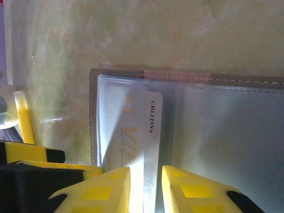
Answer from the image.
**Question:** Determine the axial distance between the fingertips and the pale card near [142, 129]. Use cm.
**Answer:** The approach-axis offset between the TCP and the pale card near [142, 129] is 2.1 centimetres.

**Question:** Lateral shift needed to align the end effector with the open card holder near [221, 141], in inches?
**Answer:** The side-to-side move that centers the gripper on the open card holder near [221, 141] is 1.5 inches right.

